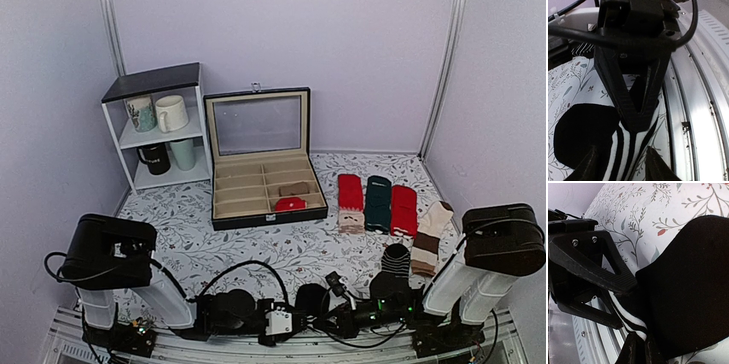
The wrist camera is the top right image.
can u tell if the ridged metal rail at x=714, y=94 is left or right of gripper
Right
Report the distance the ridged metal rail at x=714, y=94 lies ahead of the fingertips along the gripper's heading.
1 inch
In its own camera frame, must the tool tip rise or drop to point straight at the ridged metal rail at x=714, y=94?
Up
